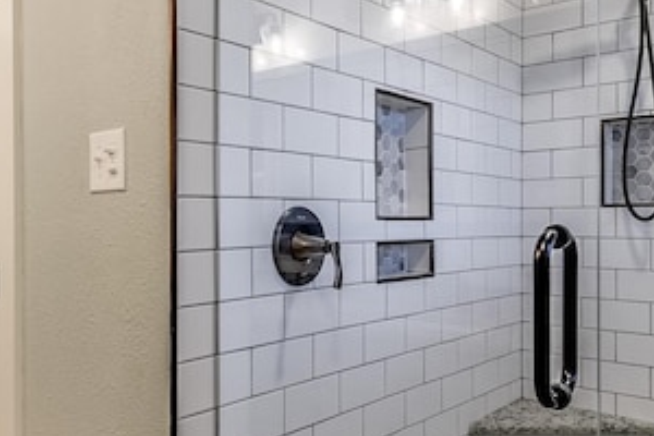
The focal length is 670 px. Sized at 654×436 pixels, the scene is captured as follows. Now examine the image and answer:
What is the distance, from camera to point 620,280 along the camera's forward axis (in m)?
1.63

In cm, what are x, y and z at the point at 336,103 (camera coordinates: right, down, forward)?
(2, -27, 157)

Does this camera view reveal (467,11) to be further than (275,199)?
Yes

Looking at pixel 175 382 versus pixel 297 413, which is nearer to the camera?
pixel 175 382

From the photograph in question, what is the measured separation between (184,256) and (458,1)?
963 mm

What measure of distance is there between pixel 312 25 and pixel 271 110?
238 mm

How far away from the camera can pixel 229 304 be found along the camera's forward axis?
4.37 ft

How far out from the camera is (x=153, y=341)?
128 cm

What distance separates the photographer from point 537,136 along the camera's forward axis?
5.50 feet

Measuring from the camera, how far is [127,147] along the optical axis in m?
1.32

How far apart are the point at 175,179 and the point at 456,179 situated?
766 millimetres

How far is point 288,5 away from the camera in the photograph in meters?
1.46

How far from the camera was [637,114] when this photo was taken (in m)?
1.64

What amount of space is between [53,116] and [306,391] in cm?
85

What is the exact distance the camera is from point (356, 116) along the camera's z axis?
160 centimetres

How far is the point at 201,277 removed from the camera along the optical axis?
127cm

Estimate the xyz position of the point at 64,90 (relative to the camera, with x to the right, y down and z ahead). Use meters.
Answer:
(-0.60, -0.29, 1.46)

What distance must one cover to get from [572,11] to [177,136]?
1.01m

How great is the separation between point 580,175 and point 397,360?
24.1 inches

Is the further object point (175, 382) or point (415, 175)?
point (415, 175)

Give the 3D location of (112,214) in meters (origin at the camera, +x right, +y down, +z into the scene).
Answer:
(-0.45, -0.01, 1.35)
